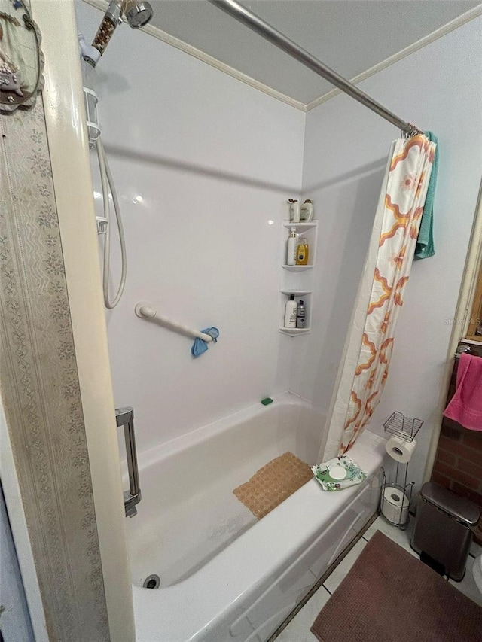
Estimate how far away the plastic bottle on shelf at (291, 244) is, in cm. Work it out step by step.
Edge pixels: (293, 227), (290, 266)
Physical size ≈ 26.1 cm
Size in pixels = √((293 − 290)² + (266 − 227)²) = 39 px
Focal length ≈ 250 px
Distance = focal length × physical size ÷ size in pixels = 250 × 26.1 ÷ 39 = 167.3 cm
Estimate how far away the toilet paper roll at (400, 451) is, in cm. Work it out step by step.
Edge pixels: (384, 445), (413, 452)
Physical size ≈ 14.5 cm
Size in pixels = √((413 − 384)² + (452 − 445)²) = 30 px
Distance = focal length × physical size ÷ size in pixels = 250 × 14.5 ÷ 30 = 120.8 cm
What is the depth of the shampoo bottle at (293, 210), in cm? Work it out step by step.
Edge pixels: (293, 198), (294, 223)
Physical size ≈ 16.2 cm
Size in pixels = √((294 − 293)² + (223 − 198)²) = 25 px
Distance = focal length × physical size ÷ size in pixels = 250 × 16.2 ÷ 25 = 162.0 cm
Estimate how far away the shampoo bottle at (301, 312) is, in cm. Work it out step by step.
Edge pixels: (302, 299), (300, 329)
Physical size ≈ 21.1 cm
Size in pixels = √((302 − 300)² + (329 − 299)²) = 30 px
Distance = focal length × physical size ÷ size in pixels = 250 × 21.1 ÷ 30 = 175.8 cm
